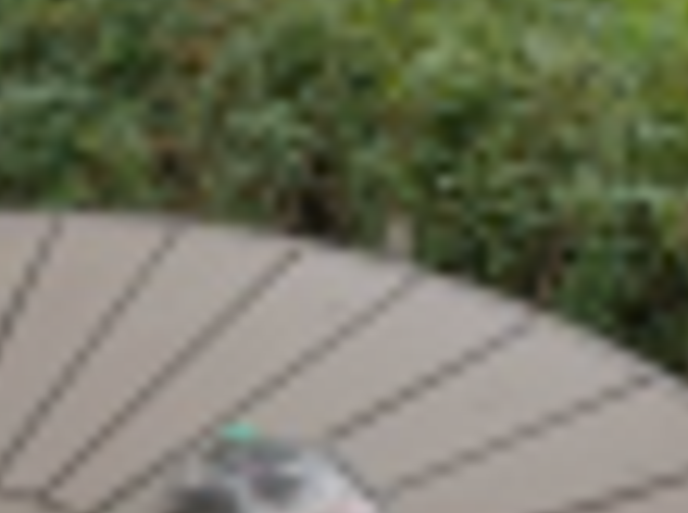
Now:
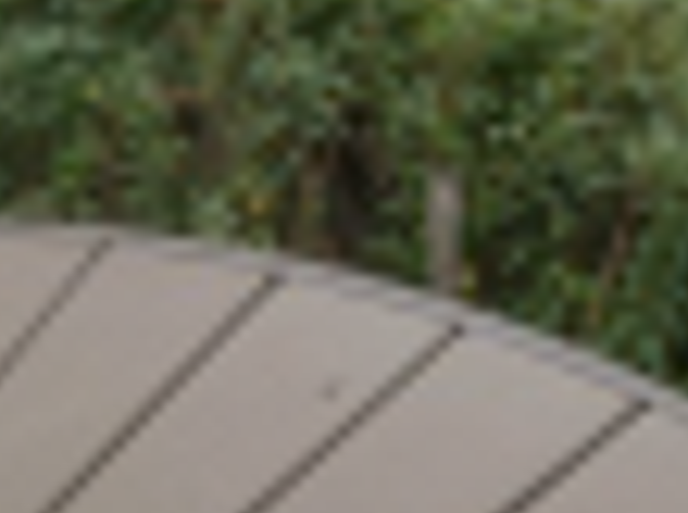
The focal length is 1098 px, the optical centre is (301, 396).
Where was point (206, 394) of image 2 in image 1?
[260, 312]
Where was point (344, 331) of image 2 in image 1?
[342, 282]
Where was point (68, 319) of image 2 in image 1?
[165, 271]
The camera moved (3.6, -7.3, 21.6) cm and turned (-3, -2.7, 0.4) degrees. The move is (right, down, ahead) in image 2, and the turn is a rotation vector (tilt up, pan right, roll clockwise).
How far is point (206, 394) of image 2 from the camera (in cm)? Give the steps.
Same point in image 1: (260, 312)
Lens distortion: small
With the camera's turn undone = (260, 312) rotated by (3, 2.7, -0.4) degrees = (311, 254)
Disparity in y = 254 - 394 = -140 px
Pixels from centre = 254 - 396 = -142 px
Depth = (focal length * move down - pixels from centre * move ahead) / disparity = (1098 * (-7.3) - (-142) * 21.6) / (-140) = (-8015.4 - (-3067.2)) / (-140) = -4948.2 / (-140) = 35.3 cm
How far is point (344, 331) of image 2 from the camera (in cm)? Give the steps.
Same point in image 1: (342, 282)
Lens distortion: small
With the camera's turn undone = (342, 282) rotated by (3, 2.7, -0.4) degrees = (393, 223)
Disparity in y = 223 - 331 = -108 px
Pixels from centre = 223 - 396 = -173 px
Depth = (focal length * move down - pixels from centre * move ahead) / disparity = (1098 * (-7.3) - (-173) * 21.6) / (-108) = (-8015.4 - (-3736.8)) / (-108) = -4278.6 / (-108) = 39.6 cm
